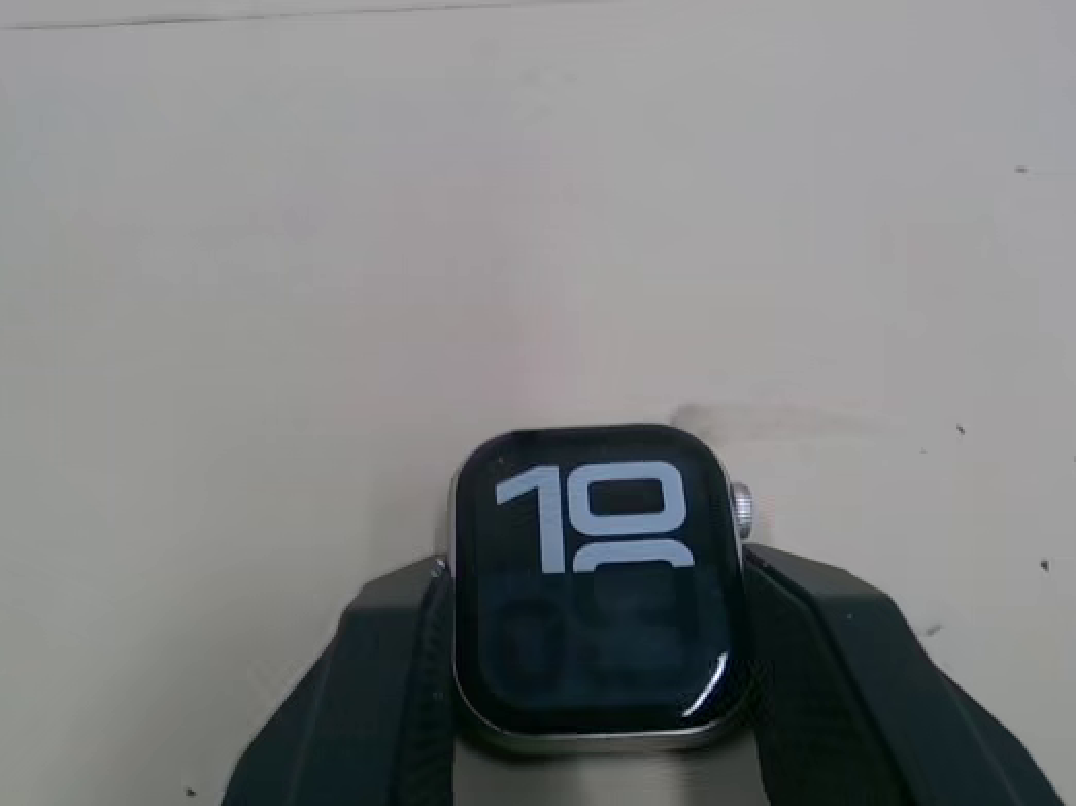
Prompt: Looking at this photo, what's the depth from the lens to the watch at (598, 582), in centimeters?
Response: 9.4 centimeters

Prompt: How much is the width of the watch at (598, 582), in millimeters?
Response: 33 millimeters

